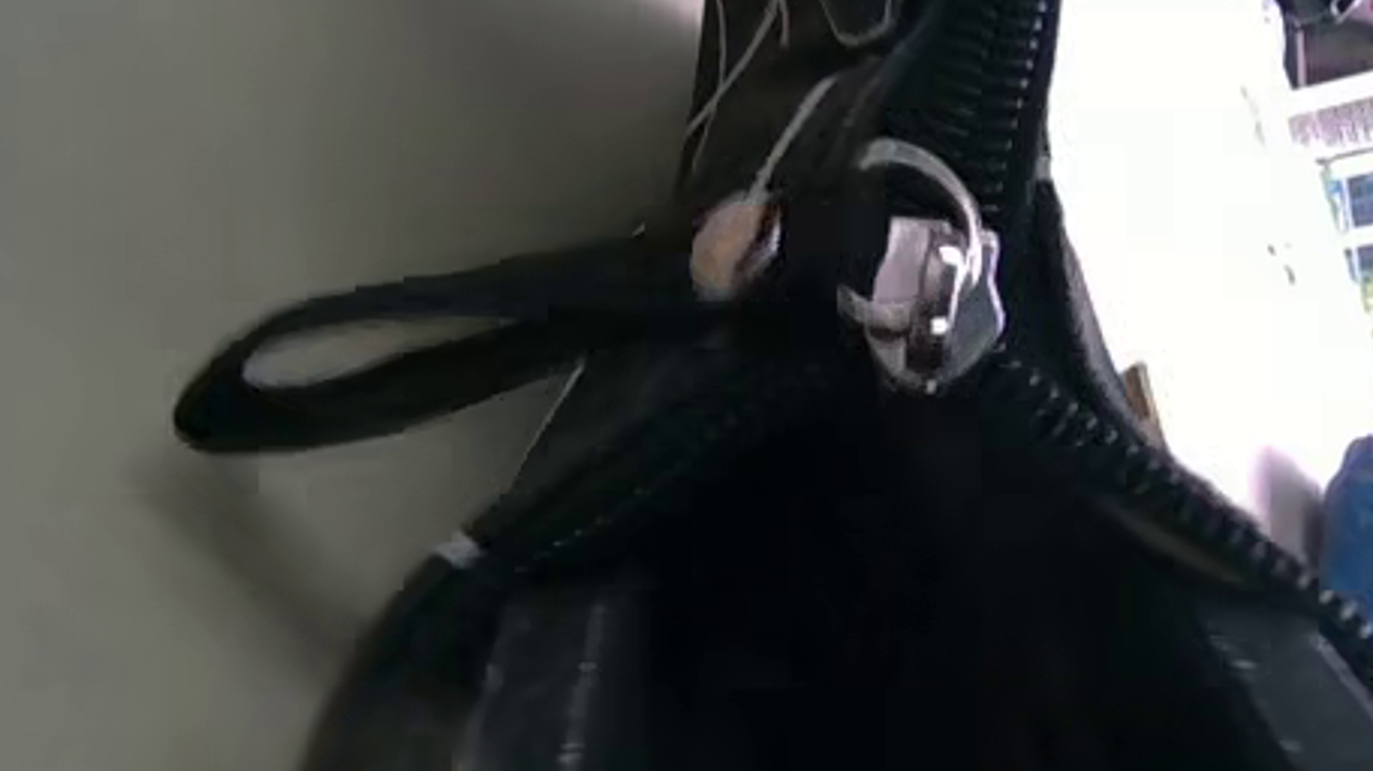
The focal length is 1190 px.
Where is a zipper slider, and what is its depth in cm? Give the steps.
Location: (931, 308)
Edges: (909, 391), (941, 161)
Span in the image = √((941 − 909)² + (391 − 161)²) = 232 px
True span ≈ 1.5 cm
Distance from the camera = focal length × true span / span in the image = 1190 × 1.5 / 232 = 7.7 cm
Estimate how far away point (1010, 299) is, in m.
0.077
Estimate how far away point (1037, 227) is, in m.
0.078
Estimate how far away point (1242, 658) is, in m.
0.064
